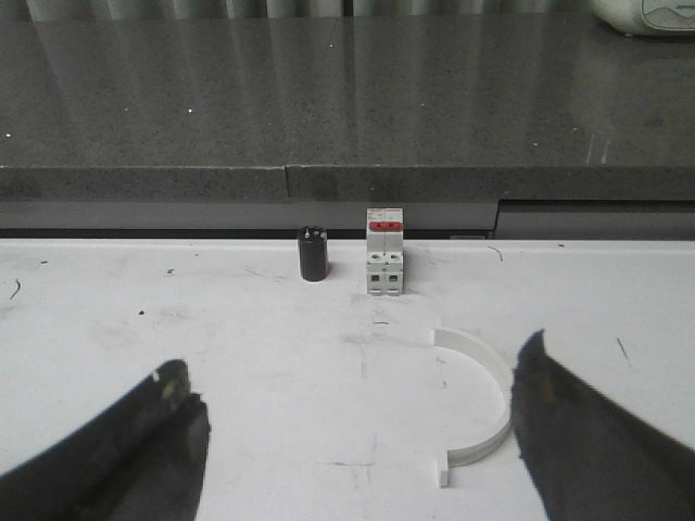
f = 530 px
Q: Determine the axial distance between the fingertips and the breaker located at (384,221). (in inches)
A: It's 15.2 in.
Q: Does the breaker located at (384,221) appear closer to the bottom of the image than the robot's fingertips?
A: No.
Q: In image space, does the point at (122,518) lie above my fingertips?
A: No.
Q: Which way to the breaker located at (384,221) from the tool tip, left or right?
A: Right, that's it.
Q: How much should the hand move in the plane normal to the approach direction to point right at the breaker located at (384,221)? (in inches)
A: You'd move 1.3 in right and 3.3 in down.
